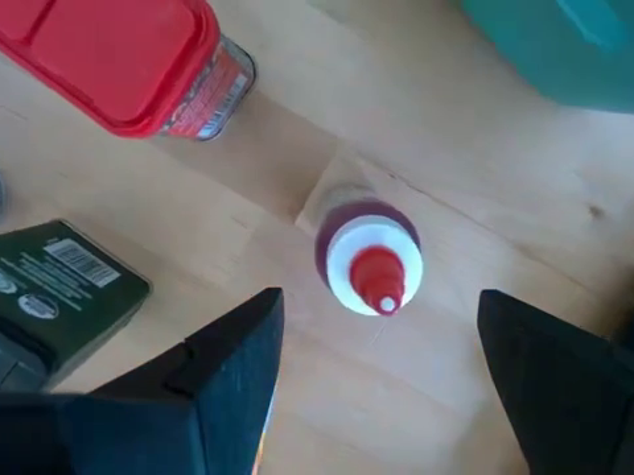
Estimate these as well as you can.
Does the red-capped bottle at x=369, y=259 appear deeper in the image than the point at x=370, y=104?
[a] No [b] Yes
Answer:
[a]
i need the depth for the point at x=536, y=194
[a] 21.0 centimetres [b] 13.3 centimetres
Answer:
[a]
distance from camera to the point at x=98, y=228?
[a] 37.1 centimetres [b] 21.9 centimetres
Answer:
[b]
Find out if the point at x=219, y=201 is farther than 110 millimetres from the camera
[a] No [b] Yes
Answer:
[b]
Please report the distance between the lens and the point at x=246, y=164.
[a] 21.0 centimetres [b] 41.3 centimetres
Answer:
[a]
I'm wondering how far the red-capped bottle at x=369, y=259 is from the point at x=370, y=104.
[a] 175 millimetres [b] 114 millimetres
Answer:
[b]
